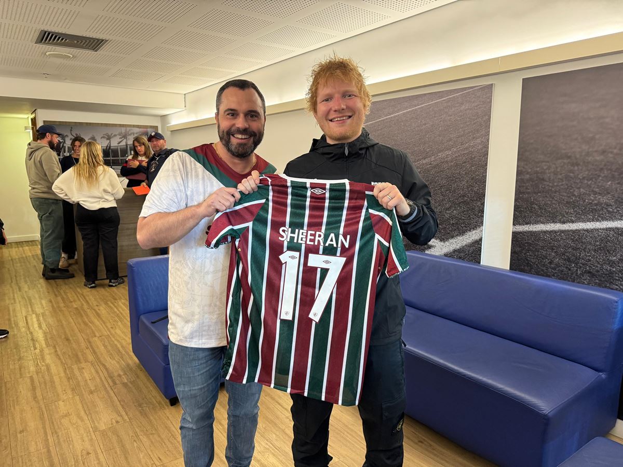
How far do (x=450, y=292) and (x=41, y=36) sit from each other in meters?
4.55

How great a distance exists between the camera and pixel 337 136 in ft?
4.51

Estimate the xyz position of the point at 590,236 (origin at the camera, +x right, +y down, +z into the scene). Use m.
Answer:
(1.73, 0.02, 2.55)

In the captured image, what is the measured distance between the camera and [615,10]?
2381 mm

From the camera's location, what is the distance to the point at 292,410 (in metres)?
1.47

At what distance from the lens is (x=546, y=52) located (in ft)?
8.55

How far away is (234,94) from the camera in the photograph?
4.88ft

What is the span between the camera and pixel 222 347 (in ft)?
5.07

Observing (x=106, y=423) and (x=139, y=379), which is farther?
(x=139, y=379)

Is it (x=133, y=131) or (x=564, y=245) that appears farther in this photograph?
(x=133, y=131)

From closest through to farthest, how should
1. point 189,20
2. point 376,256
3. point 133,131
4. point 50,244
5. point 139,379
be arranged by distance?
1. point 376,256
2. point 139,379
3. point 189,20
4. point 50,244
5. point 133,131

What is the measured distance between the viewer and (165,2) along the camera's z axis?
3.26 metres

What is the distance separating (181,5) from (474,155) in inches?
103

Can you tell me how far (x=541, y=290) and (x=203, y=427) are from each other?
76.1 inches

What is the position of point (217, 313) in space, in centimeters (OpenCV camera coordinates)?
(-34, 29, 149)

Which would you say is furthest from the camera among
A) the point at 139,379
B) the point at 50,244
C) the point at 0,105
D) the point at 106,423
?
the point at 0,105

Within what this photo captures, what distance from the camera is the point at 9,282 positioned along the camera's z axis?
5312 millimetres

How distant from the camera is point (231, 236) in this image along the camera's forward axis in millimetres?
1409

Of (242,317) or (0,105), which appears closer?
(242,317)

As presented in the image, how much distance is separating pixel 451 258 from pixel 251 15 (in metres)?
2.61

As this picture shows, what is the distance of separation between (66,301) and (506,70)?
188 inches

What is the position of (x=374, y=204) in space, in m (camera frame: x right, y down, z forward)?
(0.20, -0.09, 1.32)

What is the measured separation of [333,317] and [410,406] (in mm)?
1328
